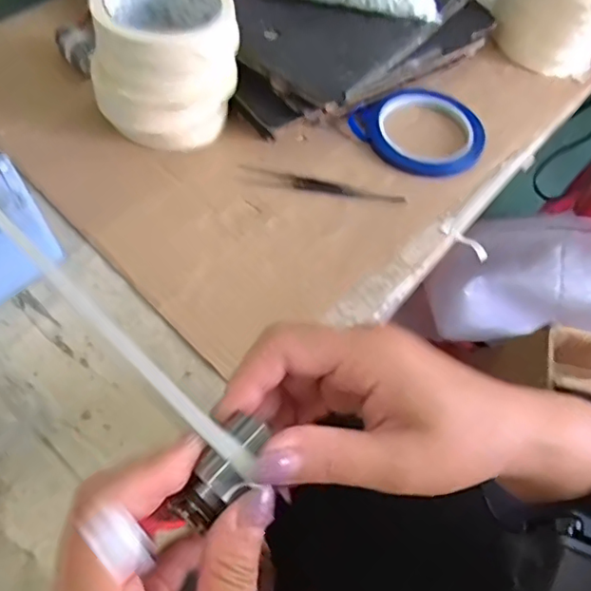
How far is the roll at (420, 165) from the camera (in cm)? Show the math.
Edges: (353, 112), (482, 155)
Physical span across the view ≈ 11.8 cm
Apparent span = √((482 - 353)² + (155 - 112)²) = 136 px
Focal length ≈ 570 px
Depth = focal length · physical span / apparent span = 570 · 11.8 / 136 = 49.5 cm
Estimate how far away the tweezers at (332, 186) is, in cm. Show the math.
Edges: (241, 167), (406, 199)
Physical span across the view ≈ 13.3 cm
Apparent span = √((406 - 241)² + (199 - 167)²) = 168 px
Depth = focal length · physical span / apparent span = 570 · 13.3 / 168 = 45.1 cm
